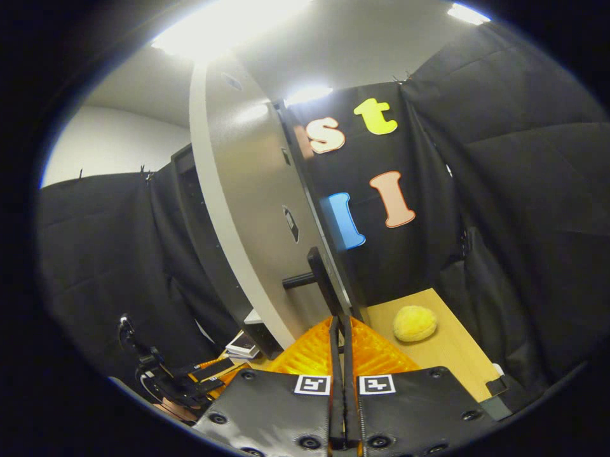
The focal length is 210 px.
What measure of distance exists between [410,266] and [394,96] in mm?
1116

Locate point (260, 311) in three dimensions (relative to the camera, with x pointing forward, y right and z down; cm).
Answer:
(13.0, -3.3, 6.5)

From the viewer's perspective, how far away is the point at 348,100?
2.947 ft

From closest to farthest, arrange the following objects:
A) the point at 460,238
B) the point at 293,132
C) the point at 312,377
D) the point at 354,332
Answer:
the point at 312,377 → the point at 354,332 → the point at 293,132 → the point at 460,238

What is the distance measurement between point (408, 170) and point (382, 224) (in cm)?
34.7

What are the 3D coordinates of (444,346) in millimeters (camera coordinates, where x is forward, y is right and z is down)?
(483, 479, 494)

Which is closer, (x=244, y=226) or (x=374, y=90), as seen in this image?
(x=244, y=226)

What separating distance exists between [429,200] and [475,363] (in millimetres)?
873

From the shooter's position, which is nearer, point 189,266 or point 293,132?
point 293,132

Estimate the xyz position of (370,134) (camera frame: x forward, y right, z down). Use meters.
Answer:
(0.902, 0.313, -0.552)

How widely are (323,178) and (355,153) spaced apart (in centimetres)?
21.9

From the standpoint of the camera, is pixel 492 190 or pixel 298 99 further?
pixel 298 99

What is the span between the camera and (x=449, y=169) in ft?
2.529

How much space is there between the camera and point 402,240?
93.3cm

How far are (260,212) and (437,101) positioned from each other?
3.341ft

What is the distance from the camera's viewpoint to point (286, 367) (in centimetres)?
7.6

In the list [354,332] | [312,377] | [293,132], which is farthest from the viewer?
[293,132]

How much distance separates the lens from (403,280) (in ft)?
3.108

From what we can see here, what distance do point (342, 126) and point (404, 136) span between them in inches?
13.19

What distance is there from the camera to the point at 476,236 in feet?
2.384

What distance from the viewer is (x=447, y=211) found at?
81.8cm

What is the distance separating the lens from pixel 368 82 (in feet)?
2.937

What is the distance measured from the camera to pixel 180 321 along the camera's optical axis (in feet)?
3.264
